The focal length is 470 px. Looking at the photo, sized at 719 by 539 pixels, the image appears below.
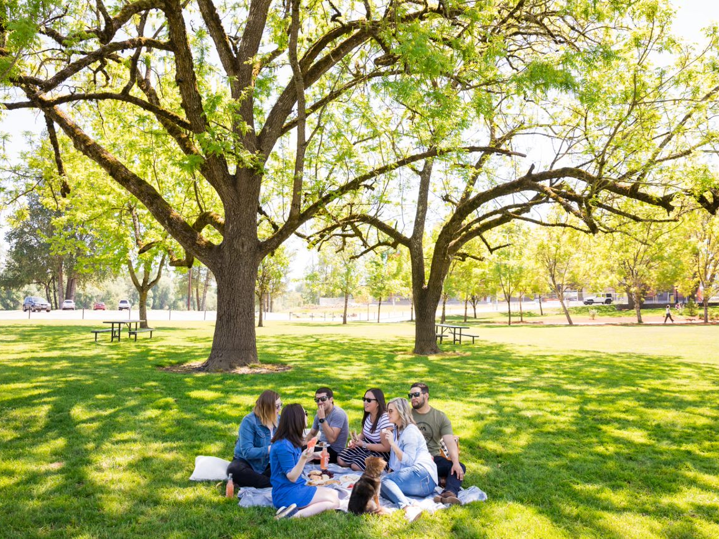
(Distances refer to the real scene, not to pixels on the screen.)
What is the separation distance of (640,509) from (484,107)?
7.12 metres

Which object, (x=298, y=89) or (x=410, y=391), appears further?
(x=298, y=89)

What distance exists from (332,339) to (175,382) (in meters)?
14.9

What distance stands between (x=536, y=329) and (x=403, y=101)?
3212 centimetres

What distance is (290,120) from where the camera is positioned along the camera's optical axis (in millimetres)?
14683

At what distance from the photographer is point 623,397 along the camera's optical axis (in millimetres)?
10518

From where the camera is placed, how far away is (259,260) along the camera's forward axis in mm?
13718

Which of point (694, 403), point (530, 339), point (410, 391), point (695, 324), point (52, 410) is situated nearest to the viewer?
point (410, 391)

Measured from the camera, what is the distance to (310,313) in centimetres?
7296

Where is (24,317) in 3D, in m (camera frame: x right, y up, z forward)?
(-29.69, -4.25, 41.08)

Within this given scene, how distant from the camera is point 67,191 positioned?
570 inches

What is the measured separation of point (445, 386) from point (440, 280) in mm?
6995

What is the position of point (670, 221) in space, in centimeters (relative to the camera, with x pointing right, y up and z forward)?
(795, 124, 1194)

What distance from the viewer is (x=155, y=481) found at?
535 centimetres

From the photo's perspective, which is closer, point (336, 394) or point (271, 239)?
point (336, 394)

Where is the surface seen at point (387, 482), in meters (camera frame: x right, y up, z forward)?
(0.31, -2.32, 5.06)

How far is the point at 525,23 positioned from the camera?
42.4 feet

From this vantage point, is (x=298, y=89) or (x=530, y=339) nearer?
(x=298, y=89)

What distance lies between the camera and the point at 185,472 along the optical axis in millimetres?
5640

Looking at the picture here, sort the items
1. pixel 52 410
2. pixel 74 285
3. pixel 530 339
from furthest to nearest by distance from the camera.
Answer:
pixel 74 285 > pixel 530 339 > pixel 52 410

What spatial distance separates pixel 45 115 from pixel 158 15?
491 centimetres

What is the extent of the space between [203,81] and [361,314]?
2535 inches

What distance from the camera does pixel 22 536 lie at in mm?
4081
